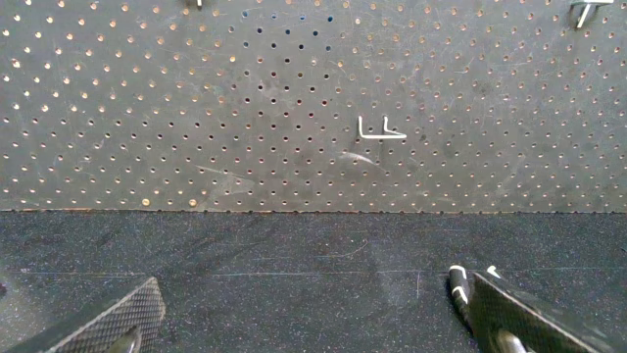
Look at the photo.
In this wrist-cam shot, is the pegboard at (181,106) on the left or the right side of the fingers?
Looks like left.
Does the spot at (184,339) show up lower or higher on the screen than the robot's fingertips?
The spot at (184,339) is lower in the picture.
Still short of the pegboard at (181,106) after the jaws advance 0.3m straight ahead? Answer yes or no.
no
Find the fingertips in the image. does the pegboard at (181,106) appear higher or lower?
In the image, the pegboard at (181,106) appears higher than the fingertips.
